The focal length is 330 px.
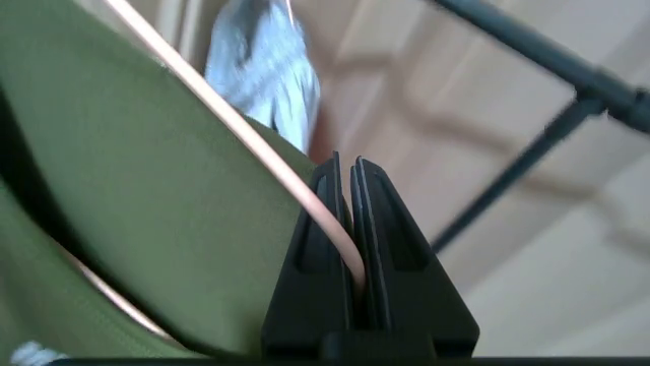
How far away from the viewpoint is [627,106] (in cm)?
27.4

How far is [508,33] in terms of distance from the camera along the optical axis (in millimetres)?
286
